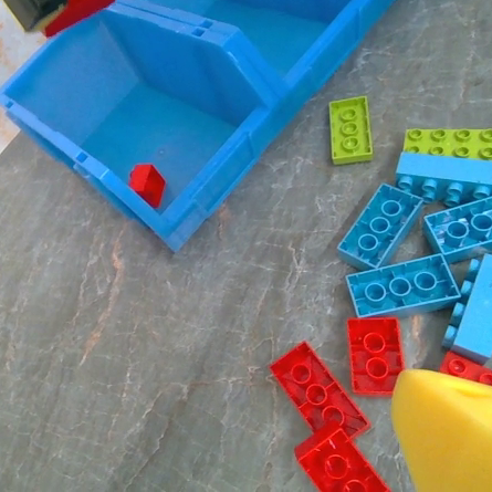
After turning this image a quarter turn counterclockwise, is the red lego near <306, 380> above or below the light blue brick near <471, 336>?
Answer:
Below.
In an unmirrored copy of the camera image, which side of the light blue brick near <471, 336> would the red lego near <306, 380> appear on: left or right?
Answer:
Left.
